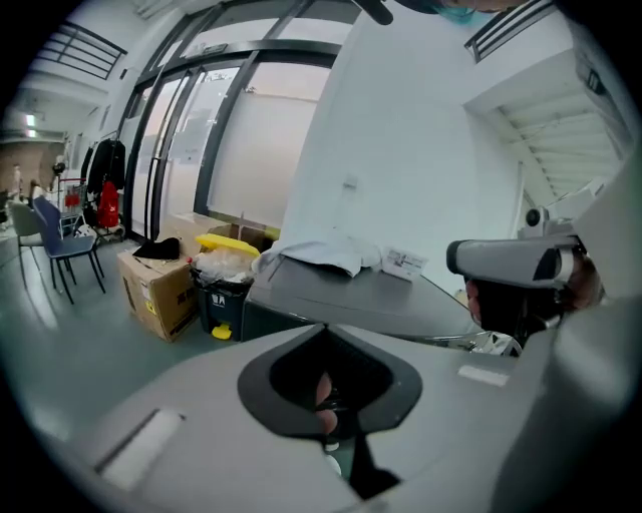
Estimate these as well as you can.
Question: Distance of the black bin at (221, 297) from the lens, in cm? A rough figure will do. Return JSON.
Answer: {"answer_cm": 75}

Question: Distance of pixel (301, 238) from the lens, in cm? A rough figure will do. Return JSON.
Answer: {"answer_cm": 39}

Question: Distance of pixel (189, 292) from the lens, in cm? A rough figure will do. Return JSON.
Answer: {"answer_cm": 80}

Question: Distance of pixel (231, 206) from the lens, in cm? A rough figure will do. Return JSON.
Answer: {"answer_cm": 127}

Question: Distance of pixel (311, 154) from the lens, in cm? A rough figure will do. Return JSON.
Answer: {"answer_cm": 88}

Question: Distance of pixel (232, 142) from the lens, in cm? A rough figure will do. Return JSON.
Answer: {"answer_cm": 110}

